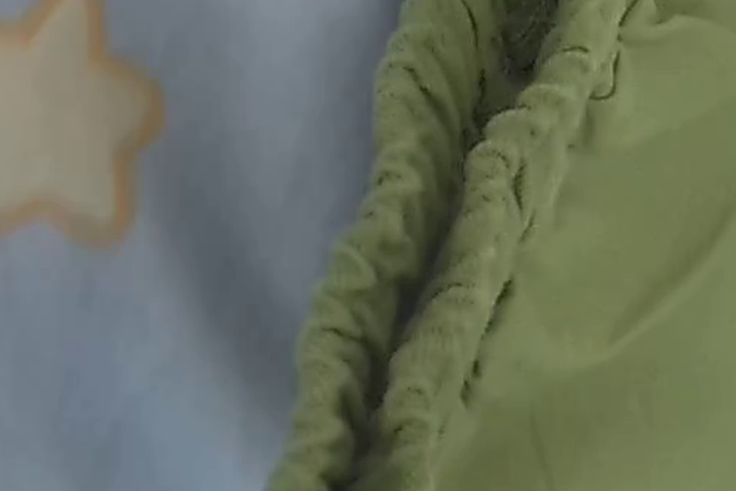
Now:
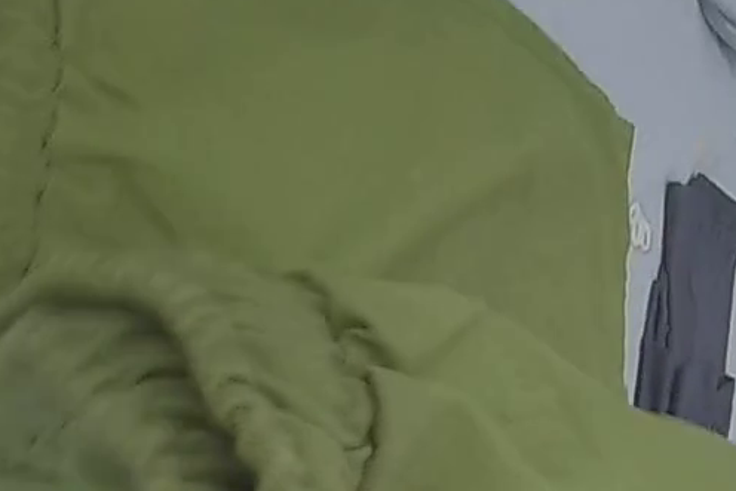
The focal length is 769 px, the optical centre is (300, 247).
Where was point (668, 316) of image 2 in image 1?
out of view
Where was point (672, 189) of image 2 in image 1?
out of view
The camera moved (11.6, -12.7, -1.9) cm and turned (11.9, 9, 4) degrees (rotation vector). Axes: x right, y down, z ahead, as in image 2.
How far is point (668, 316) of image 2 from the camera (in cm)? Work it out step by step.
Match in image 1: out of view, so can't triangulate
Estimated depth ≈ 61.5 cm
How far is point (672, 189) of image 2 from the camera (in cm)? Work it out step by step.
Match in image 1: out of view, so can't triangulate
Estimated depth ≈ 63.8 cm
